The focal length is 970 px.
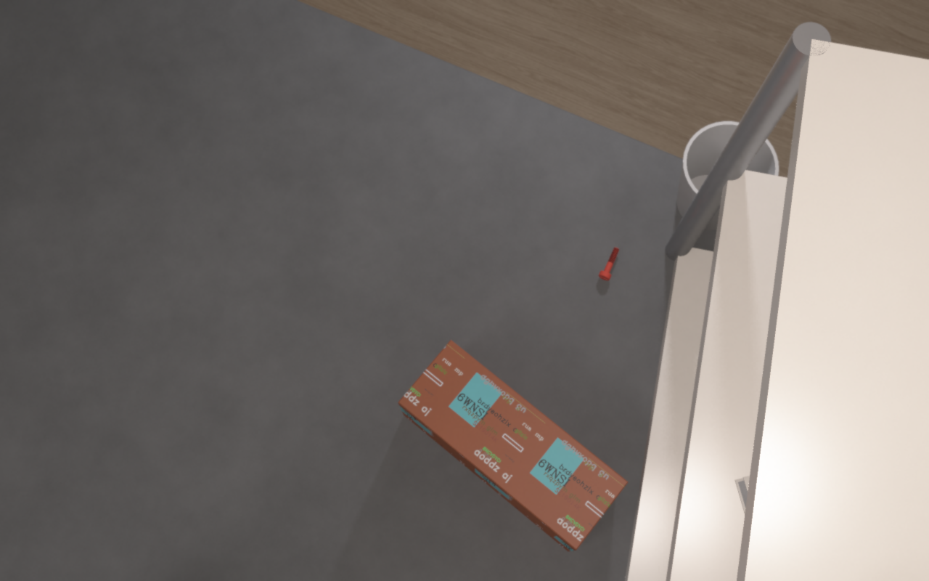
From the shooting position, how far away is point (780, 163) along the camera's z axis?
5.814 feet

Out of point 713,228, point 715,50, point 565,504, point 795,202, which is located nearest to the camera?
point 795,202

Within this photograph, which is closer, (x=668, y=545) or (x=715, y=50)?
(x=668, y=545)

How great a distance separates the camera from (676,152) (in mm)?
1780

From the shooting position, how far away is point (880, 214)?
1.721 feet

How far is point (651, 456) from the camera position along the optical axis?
855mm

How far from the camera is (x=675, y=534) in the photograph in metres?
0.663

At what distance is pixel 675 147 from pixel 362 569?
45.97 inches

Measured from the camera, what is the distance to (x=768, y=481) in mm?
486

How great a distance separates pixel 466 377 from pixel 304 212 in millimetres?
246

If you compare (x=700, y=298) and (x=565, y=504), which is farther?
(x=700, y=298)

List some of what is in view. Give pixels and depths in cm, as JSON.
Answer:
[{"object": "bolt", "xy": [609, 265], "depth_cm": 91.1}]

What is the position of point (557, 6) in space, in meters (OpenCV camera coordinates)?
(0.178, -0.546, 1.865)

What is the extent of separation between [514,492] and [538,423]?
0.059m

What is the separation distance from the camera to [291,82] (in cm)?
97.5

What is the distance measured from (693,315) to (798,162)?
14.54 inches

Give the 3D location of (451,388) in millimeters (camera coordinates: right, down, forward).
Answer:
(-11, 83, 815)

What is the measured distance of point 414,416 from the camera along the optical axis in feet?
2.657
